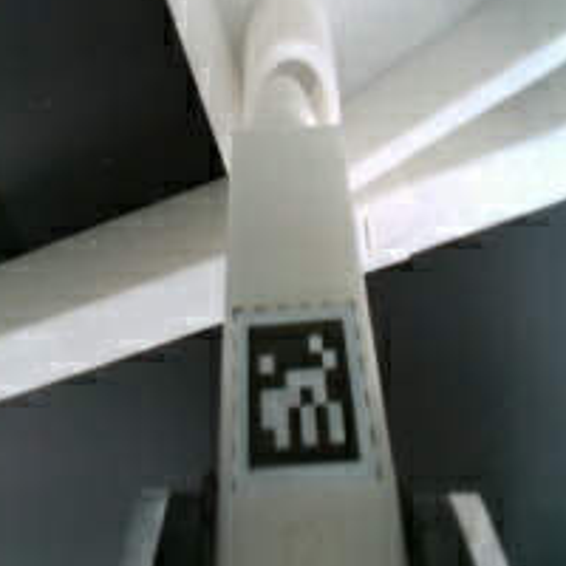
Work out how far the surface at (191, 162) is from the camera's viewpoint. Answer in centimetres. Around 19.2 cm.
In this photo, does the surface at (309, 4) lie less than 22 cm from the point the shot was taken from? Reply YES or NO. YES.
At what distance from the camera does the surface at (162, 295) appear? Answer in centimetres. Around 18.2 cm.
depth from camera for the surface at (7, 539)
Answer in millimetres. Around 299 mm.
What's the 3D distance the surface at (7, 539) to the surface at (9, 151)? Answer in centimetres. Around 18.5 cm.
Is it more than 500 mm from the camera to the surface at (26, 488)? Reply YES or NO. NO.
